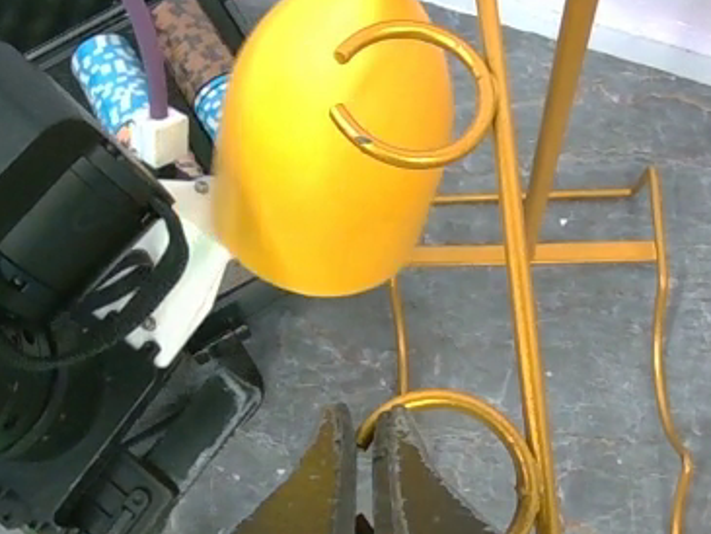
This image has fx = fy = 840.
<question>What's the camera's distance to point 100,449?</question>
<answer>Approximately 0.313 metres.</answer>
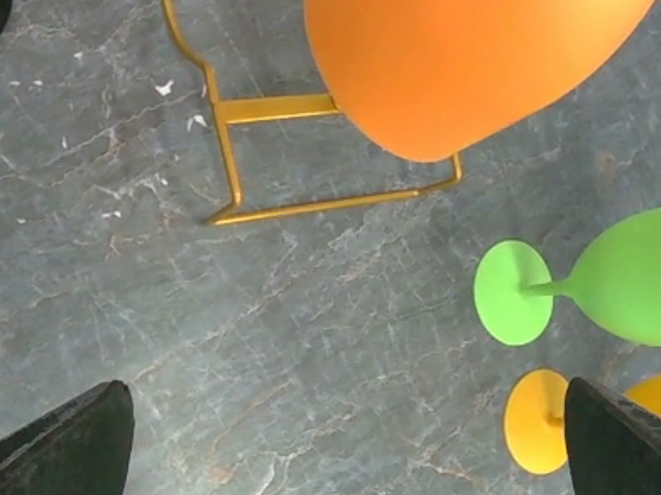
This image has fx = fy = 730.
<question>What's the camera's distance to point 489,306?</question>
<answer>Approximately 0.504 metres.</answer>
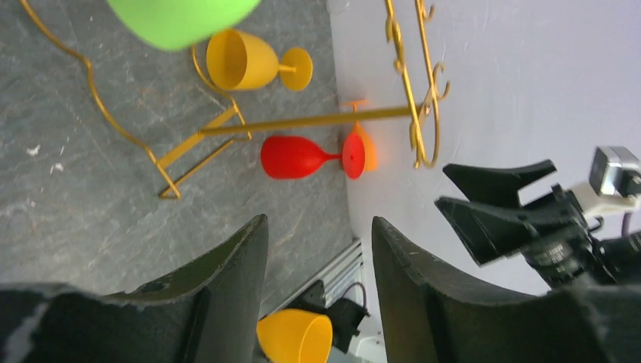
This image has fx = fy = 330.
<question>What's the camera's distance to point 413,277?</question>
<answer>Approximately 0.081 metres.</answer>
